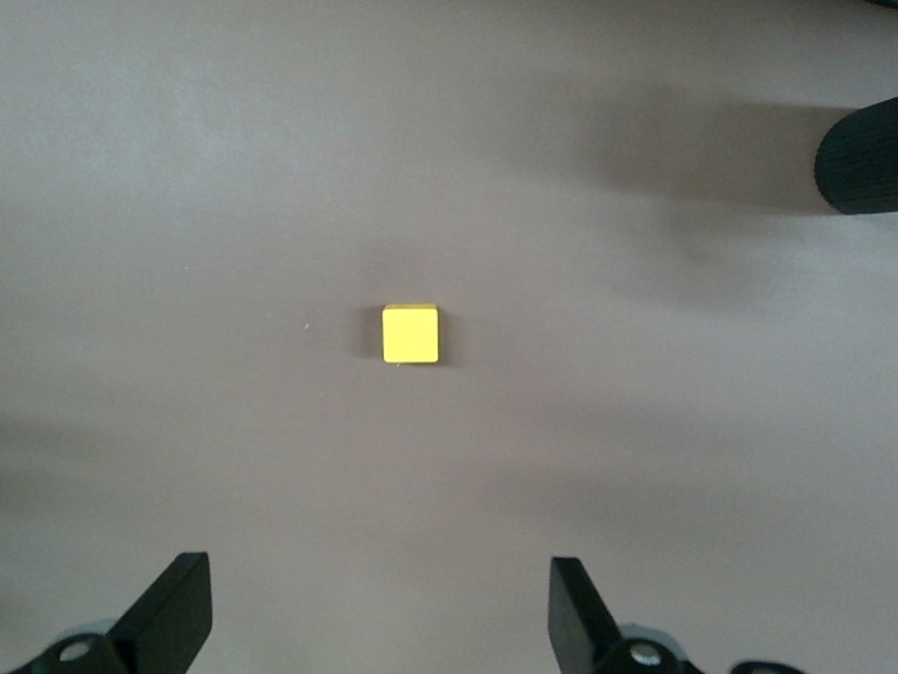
fingertip move to the yellow block ... 0 inches to the right; 2 inches up; 15 inches forward.
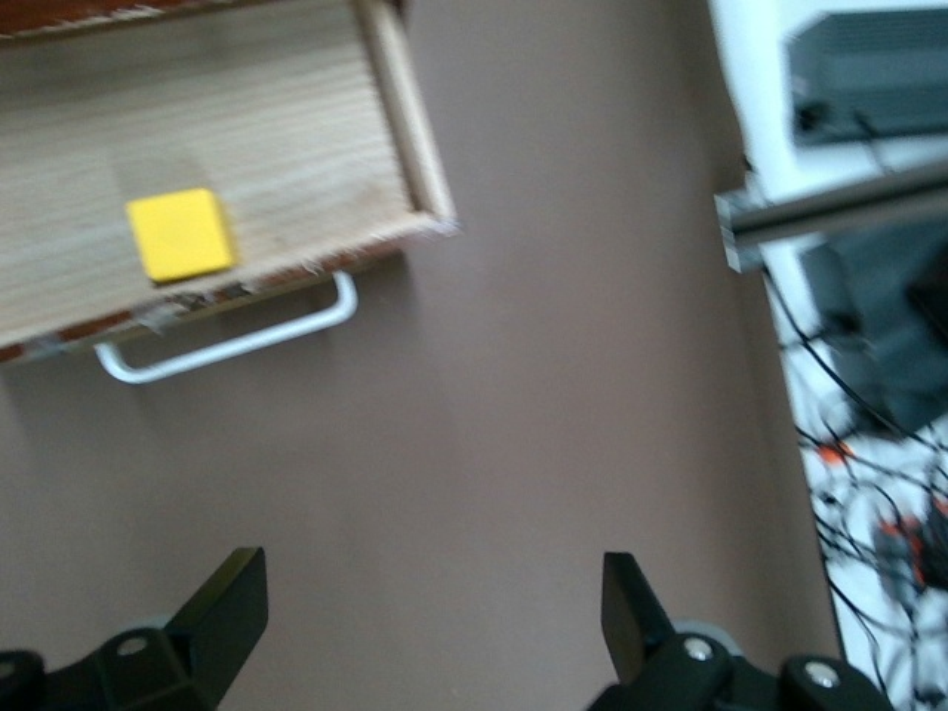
fingertip move to the yellow block ... 6 inches to the left; 4 inches up; 7 inches forward.
